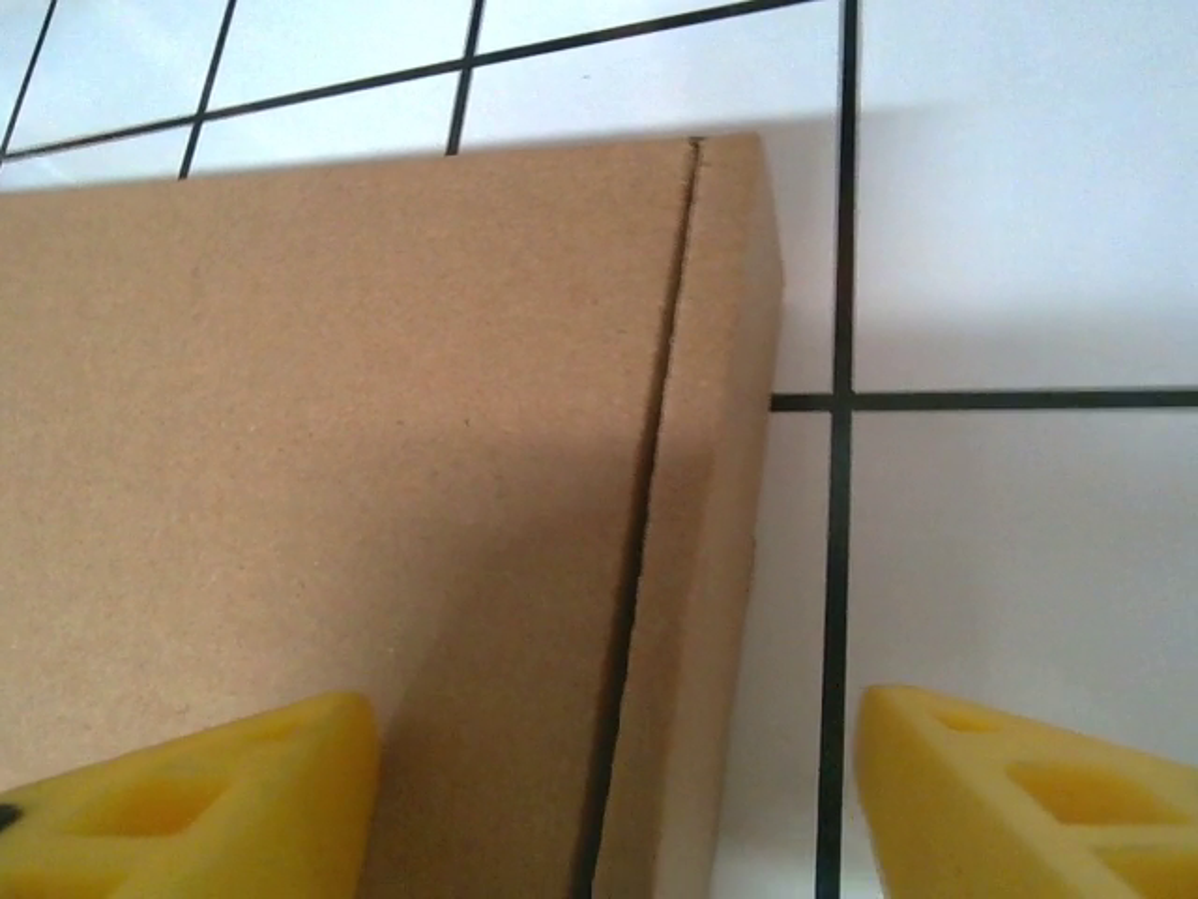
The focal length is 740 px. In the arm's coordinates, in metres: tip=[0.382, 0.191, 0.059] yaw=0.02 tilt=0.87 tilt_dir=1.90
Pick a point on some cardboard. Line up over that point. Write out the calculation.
Cardboard: at (401, 431)
Going straight down, the gripper lands at: (614, 730)
Offset right in the picture ≈ -0.030 m
Offset up in the picture ≈ 0.043 m
Picture right, in the arm's axes = (cos(yaw), sin(yaw)) = (cos(0.02), sin(0.02)) = (1.000, 0.020)
Picture up, in the arm's axes = (-sin(yaw), cos(yaw)) = (-0.020, 1.000)
Move = offset right × picture right + offset up × picture up = -0.030 × (1.000, 0.020) + 0.043 × (-0.020, 1.000) = (-0.031, 0.042) m
Goal = tip + move = (0.382, 0.191) + (-0.031, 0.042) = (0.351, 0.233) m
Length of the move = √((-0.031)² + 0.042²) = 0.052 m
Lined up to begin with (within 0.02 m)? 0.052 ≥ 0.02, so no
